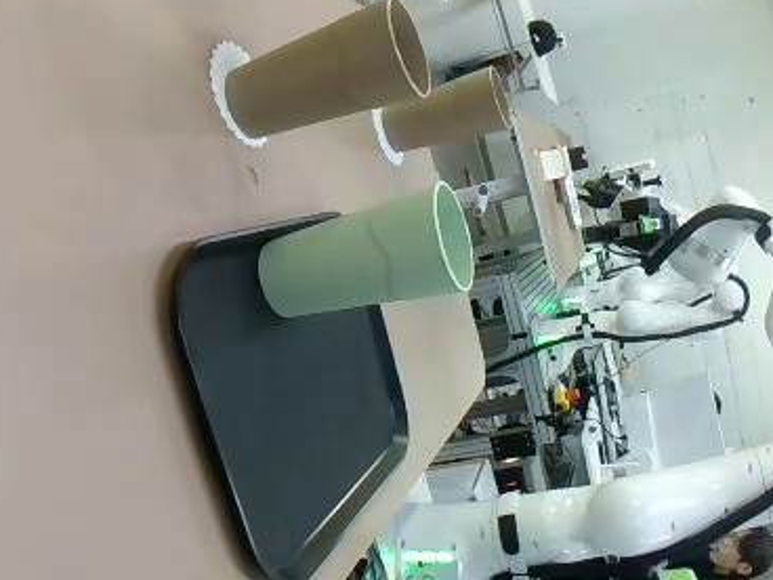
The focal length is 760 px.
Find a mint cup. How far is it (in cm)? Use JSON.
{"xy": [406, 249], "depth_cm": 54.8}
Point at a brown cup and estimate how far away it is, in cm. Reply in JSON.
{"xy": [364, 61], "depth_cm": 55.9}
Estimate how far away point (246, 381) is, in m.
0.557
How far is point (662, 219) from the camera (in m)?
1.171
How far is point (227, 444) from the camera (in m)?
0.519
